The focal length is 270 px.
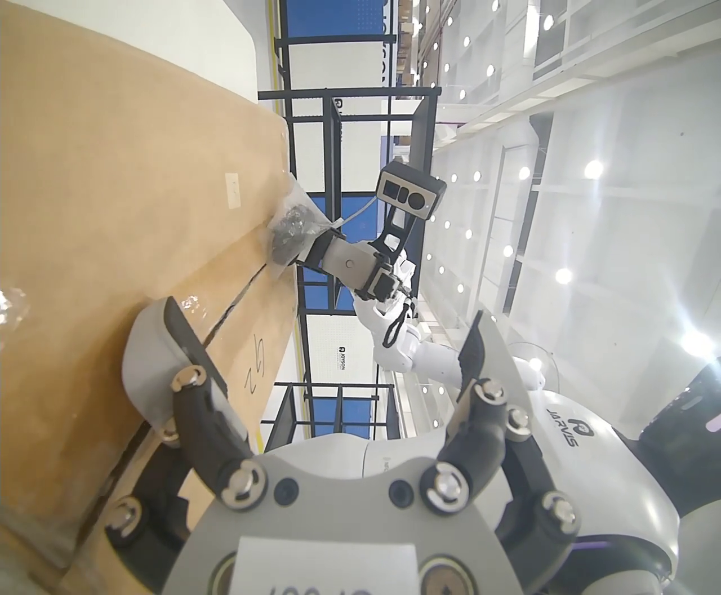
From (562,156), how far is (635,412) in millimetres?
3725

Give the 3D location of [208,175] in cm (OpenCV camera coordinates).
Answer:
(-7.0, -6.5, 13.5)

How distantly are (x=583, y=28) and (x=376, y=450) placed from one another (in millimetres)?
5153

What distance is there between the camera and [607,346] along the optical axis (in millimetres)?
3591

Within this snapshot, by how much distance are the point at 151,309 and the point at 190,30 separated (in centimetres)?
47.4

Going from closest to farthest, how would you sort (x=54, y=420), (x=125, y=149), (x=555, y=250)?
(x=54, y=420)
(x=125, y=149)
(x=555, y=250)

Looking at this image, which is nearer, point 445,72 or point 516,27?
point 516,27

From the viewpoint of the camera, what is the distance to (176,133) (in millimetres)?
107

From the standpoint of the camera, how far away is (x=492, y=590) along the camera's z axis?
43mm

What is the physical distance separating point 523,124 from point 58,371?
233.84 inches

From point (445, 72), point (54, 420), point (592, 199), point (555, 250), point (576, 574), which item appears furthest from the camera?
point (445, 72)

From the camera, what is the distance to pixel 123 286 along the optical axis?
85mm

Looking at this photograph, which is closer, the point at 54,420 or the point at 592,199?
the point at 54,420

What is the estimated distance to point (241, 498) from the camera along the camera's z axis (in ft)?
0.180

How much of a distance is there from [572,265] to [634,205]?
1049 mm

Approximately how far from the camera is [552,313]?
428.3 cm

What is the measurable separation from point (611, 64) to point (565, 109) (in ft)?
3.227

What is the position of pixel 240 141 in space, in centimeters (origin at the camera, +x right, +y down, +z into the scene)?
(-6.7, -10.4, 17.1)

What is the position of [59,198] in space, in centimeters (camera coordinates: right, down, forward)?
(-7.1, -2.6, 6.2)

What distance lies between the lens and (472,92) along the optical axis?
459.3 centimetres

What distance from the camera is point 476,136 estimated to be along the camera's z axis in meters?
5.081

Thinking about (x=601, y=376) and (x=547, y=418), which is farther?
(x=601, y=376)

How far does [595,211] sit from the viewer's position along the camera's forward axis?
11.384 ft
